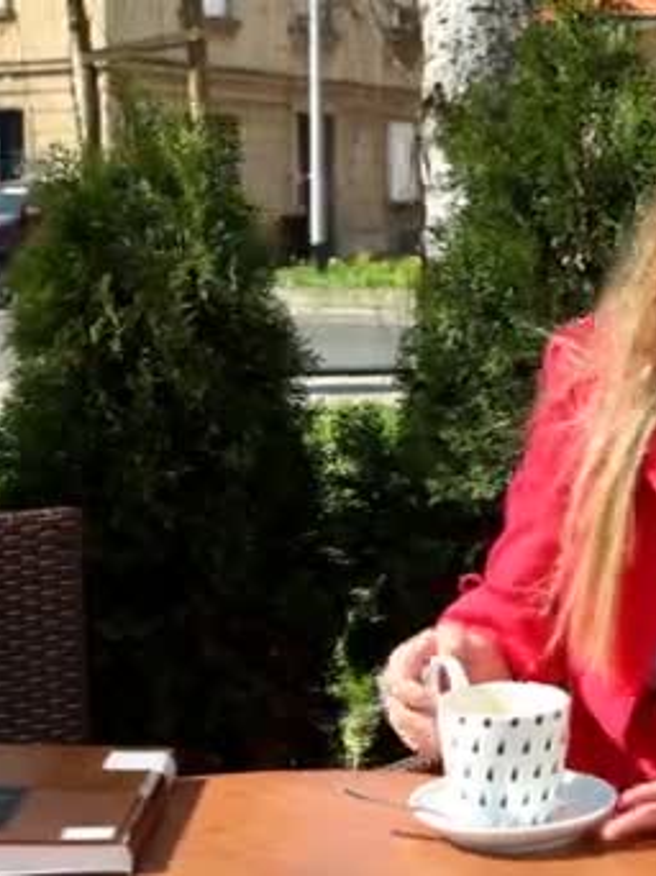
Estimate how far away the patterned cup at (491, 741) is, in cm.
162.3
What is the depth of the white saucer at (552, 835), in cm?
165.8
